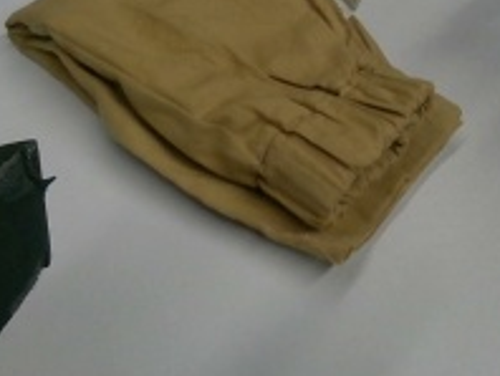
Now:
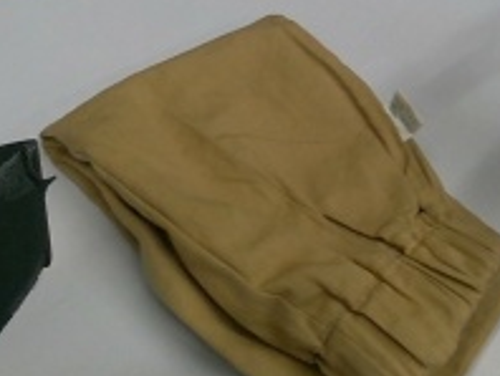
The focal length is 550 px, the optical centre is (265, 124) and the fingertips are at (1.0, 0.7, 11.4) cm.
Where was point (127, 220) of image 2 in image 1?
[83, 80]
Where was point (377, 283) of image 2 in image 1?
[311, 113]
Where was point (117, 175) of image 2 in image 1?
[71, 38]
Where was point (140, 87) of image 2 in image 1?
out of view
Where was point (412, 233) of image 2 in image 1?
[347, 81]
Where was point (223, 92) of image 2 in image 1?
out of view
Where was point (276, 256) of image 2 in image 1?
[218, 95]
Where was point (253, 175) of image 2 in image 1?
[202, 45]
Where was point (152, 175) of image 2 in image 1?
[106, 42]
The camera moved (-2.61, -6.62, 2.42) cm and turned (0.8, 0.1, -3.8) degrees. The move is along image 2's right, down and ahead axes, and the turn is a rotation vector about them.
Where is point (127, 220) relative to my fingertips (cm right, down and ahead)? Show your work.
Match in image 1: (83, 80)
Lens distortion: small
Corrected for the turn = (83, 80) rotated by (-0.8, -0.1, 3.8) degrees = (85, 76)
Shift in y = 76 - 220 = -144 px
Pixels from centre = 76 - 124 = -48 px
Depth = (focal length * move down - pixels from centre * move ahead) / shift = (550 * (-6.62) - (-48) * 2.42) / (-144) = (-3641 - (-116.16)) / (-144) = -3524.84 / (-144) = 24.5 cm
Right of the camera = (x - centre x) * depth / focal length = (127 - 265) * 24.5 / 550 = -6.1 cm
Down from the camera = (y - centre y) * depth / focal length = (220 - 124) * 24.5 / 550 = 4.3 cm
Offset = (right, down, depth) - fingertips = (-6.1, 4.3, 24.5) - (1.0, 0.7, 11.4) = (-7.1, 3.6, 13.1) cm
Between the fingers? no
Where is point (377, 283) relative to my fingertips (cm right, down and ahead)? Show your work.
Match in image 1: (311, 113)
Lens distortion: small
Corrected for the turn = (311, 113) rotated by (-0.8, -0.1, 3.8) degrees = (310, 124)
Shift in y = 124 - 283 = -159 px
Pixels from centre = 124 - 124 = 0 px
Depth = (focal length * move down - pixels from centre * move ahead) / shift = (550 * (-6.62) - 0 * 2.42) / (-159) = (-3641 - 0) / (-159) = -3641 / (-159) = 22.9 cm
Right of the camera = (x - centre x) * depth / focal length = (377 - 265) * 22.9 / 550 = 4.7 cm
Down from the camera = (y - centre y) * depth / focal length = (283 - 124) * 22.9 / 550 = 6.6 cm
Offset = (right, down, depth) - fingertips = (4.7, 6.6, 22.9) - (1.0, 0.7, 11.4) = (3.7, 5.9, 11.5) cm
Between the fingers? no
